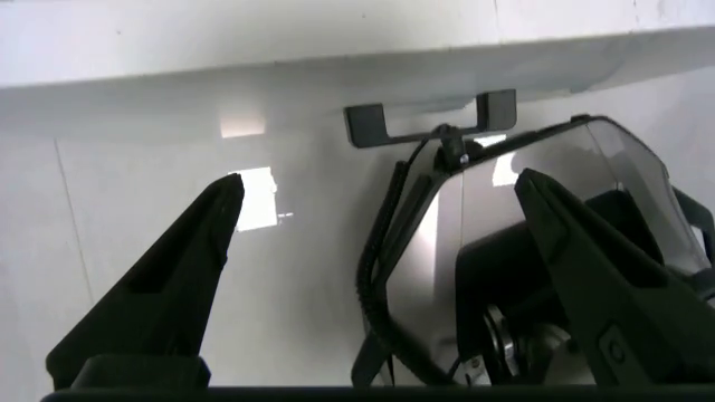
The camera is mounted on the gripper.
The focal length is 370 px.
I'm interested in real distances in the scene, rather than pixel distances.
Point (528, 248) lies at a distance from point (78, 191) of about 641 millimeters.
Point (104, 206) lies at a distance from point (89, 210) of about 22 millimeters.
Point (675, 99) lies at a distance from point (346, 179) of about 670 millimeters.
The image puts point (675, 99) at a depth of 707 millimeters.
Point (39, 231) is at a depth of 545 millimeters.
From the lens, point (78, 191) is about 542 millimeters away.
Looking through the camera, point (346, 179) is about 607 millimeters away.
